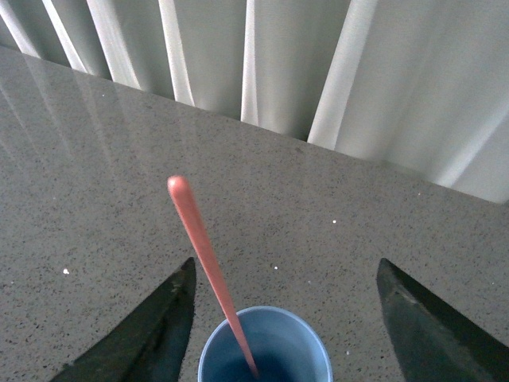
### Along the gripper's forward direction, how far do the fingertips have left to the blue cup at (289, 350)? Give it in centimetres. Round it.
6 centimetres

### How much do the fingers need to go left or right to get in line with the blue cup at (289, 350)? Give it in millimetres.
right 16 millimetres

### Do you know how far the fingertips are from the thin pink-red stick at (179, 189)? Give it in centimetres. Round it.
5 centimetres

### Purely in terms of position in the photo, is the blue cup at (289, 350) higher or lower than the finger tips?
lower

